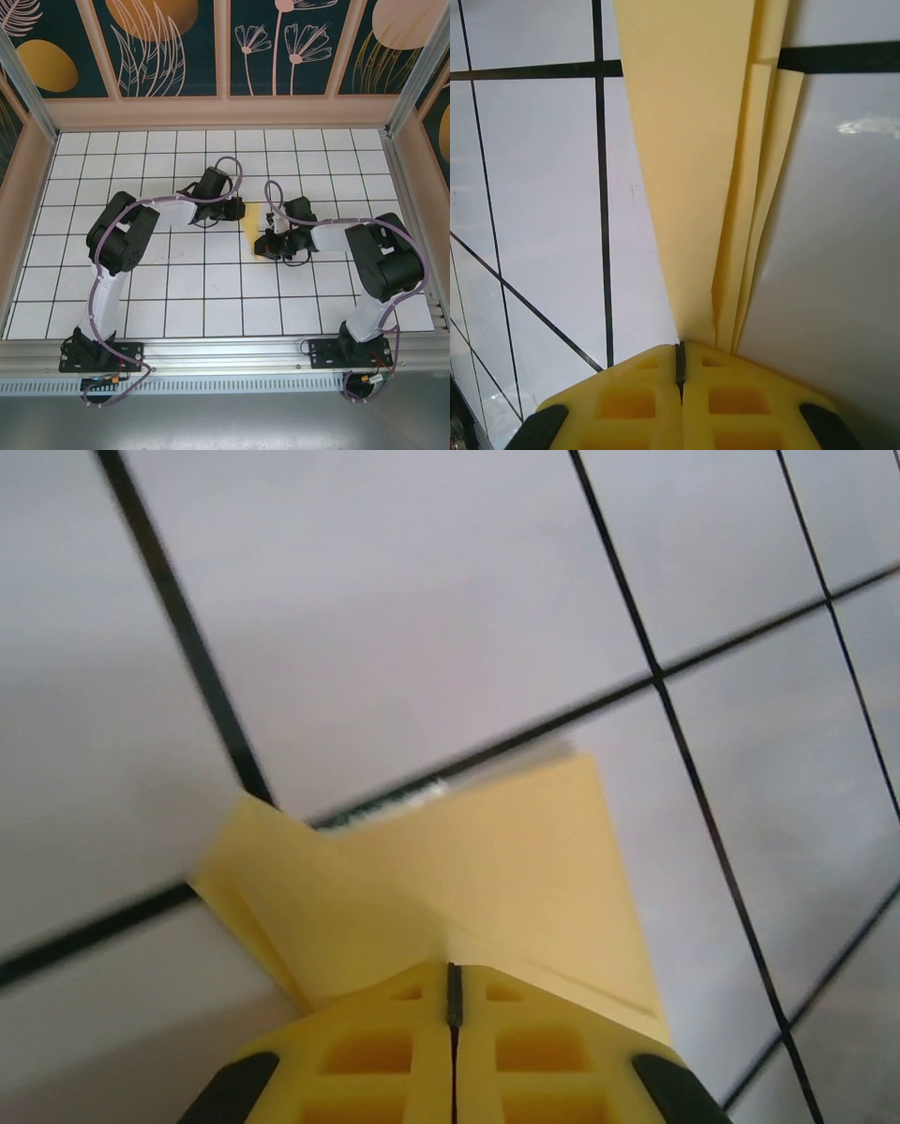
Please determine how far apart the spot at pixel (x=134, y=725) and the yellow paper near (x=491, y=857) are. Roughly is fine. 6 cm or so.
Tell me which of the spot at pixel (x=489, y=546) and the spot at pixel (x=134, y=725) sits nearer to the lens. The spot at pixel (x=134, y=725), it seems.
Depth ordering question: the yellow paper near (x=491, y=857) in front of the spot at pixel (x=209, y=743) relative to the camera? Return a boolean. false
Looking at this photo, what's the depth of the spot at pixel (x=131, y=992)? Roughly is fine. It's about 7 cm away.
Is it the case that the spot at pixel (x=121, y=991) is closer to the camera than the table near (x=421, y=620)? Return a boolean. true
